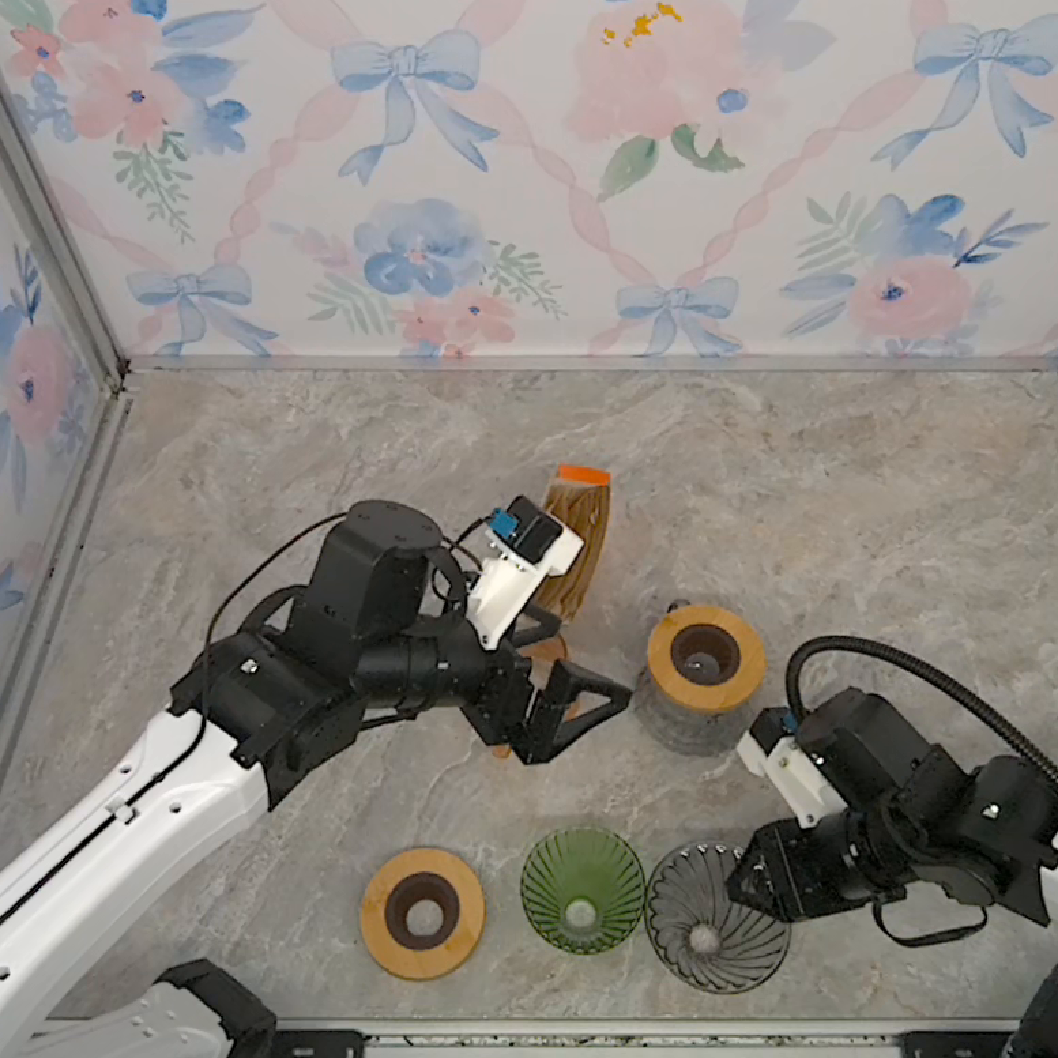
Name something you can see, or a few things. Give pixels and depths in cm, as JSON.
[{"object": "grey glass carafe", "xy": [685, 729], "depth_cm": 89.7}, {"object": "orange coffee filter pack", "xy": [579, 499], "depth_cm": 101.0}, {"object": "wooden ring dripper holder", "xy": [730, 692], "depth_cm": 85.4}, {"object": "green glass dripper", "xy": [583, 891], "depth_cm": 83.2}, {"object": "orange glass carafe", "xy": [545, 661], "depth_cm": 64.1}]
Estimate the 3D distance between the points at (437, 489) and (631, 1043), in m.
0.58
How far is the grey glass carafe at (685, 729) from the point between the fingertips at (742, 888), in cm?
14.4
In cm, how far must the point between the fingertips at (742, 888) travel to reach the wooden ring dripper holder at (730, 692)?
15.2
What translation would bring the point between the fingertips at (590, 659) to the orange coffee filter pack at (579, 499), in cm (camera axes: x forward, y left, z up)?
28.9, -0.4, 10.6
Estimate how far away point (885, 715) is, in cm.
65.0
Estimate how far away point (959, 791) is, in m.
0.65
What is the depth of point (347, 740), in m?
0.57
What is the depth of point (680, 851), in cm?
79.4
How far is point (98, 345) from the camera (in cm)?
122.8
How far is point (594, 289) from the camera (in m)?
1.21
